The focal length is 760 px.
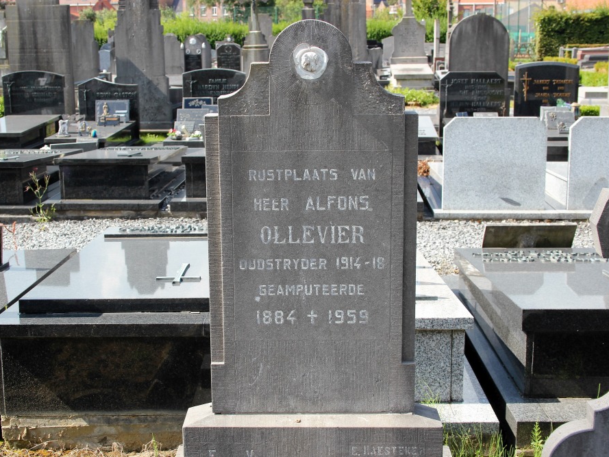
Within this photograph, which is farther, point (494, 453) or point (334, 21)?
point (334, 21)

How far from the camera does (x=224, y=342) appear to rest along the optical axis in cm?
317

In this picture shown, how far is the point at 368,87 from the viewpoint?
9.80 ft

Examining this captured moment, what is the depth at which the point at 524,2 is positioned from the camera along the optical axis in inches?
2514

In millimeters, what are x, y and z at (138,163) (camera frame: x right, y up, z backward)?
(-2017, 792, -9178)

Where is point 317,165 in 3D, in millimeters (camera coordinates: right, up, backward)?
(52, 254, -3054)

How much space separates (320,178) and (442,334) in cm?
142

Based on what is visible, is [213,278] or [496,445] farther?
[496,445]

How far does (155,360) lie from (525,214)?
6146mm

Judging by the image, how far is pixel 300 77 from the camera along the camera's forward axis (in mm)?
2963

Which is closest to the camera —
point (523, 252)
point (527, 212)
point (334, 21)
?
point (523, 252)

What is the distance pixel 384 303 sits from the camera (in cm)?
315

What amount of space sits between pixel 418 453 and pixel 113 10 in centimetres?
7463

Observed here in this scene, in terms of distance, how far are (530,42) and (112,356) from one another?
4558 cm

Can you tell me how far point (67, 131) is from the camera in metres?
11.8

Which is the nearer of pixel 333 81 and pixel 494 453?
pixel 333 81

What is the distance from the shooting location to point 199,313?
4.12 metres

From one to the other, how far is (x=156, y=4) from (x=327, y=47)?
49.1 feet

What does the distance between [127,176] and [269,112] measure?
262 inches

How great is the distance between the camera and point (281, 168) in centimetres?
305

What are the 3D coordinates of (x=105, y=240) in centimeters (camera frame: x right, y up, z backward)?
(-148, -9, -559)

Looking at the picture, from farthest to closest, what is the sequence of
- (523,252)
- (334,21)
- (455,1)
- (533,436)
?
(455,1) → (334,21) → (523,252) → (533,436)

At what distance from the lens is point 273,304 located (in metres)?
3.15
